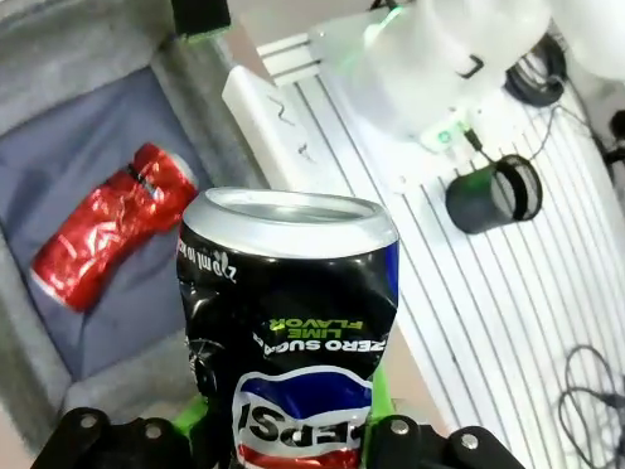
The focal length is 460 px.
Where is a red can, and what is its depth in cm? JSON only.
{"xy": [112, 223], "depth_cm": 29.0}
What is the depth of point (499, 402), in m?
0.540
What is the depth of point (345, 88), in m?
0.528
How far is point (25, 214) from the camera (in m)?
0.320
